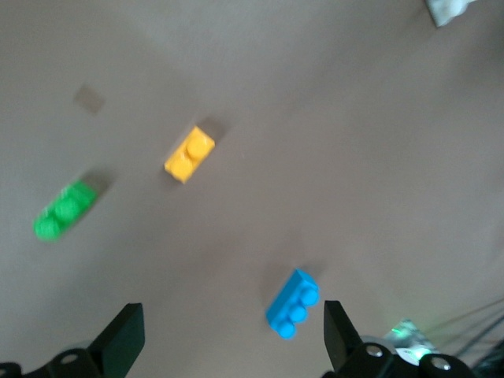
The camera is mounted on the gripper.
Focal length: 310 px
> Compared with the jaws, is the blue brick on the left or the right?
I'm going with right.
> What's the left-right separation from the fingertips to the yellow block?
For the yellow block: 6 cm left.
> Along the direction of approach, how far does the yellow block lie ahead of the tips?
Around 21 cm to go.
